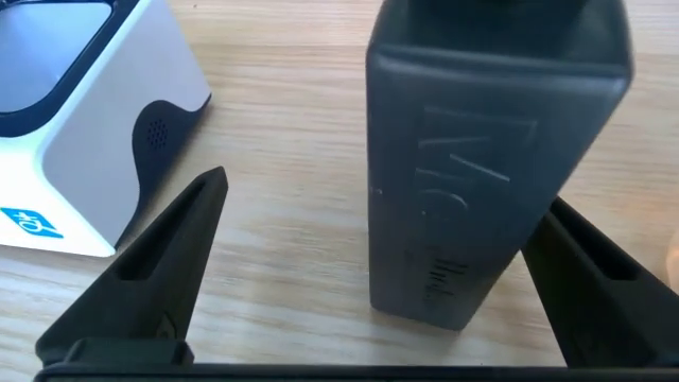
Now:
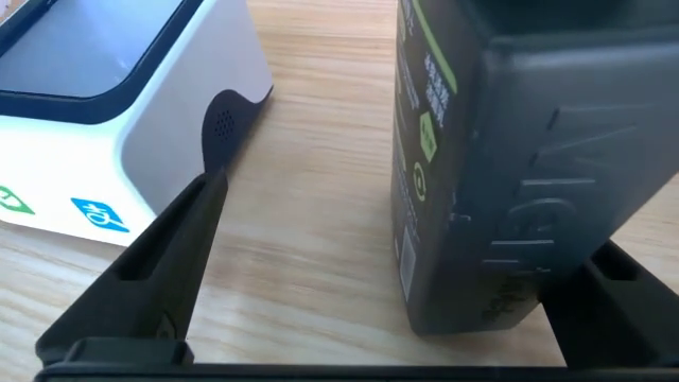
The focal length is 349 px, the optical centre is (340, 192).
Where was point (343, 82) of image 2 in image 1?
[279, 88]
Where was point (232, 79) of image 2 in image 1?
[163, 89]
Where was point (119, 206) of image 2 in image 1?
[49, 213]
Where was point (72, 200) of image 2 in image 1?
[3, 209]
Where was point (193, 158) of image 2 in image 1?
[124, 165]
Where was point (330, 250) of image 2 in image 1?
[259, 245]
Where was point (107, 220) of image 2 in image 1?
[40, 227]
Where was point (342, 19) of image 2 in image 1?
[281, 29]
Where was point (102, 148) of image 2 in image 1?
[22, 159]
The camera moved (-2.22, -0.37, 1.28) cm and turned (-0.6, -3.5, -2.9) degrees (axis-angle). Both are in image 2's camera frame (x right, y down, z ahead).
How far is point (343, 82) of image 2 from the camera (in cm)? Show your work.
Match in image 1: (279, 88)
Lens distortion: small
With the camera's turn undone = (279, 88) rotated by (0.6, 3.5, 2.9) degrees = (306, 82)
Parallax in x = 306 − 343 = -37 px
Pixels from centre = 306 − 340 = -34 px
Depth = (focal length × move right − pixels from centre × move ahead) / parallax = (349 × (-2.22) − (-34) × 1.28) / (-37) = (-774.78 − (-43.52)) / (-37) = -731.26 / (-37) = 19.8 cm
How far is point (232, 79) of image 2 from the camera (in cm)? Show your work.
Match in image 1: (163, 89)
Lens distortion: small
With the camera's turn undone = (163, 89) rotated by (0.6, 3.5, 2.9) degrees = (194, 80)
Parallax in x = 194 − 232 = -38 px
Pixels from centre = 194 − 340 = -146 px
Depth = (focal length × move right − pixels from centre × move ahead) / parallax = (349 × (-2.22) − (-146) × 1.28) / (-38) = (-774.78 − (-186.88)) / (-38) = -587.9 / (-38) = 15.5 cm
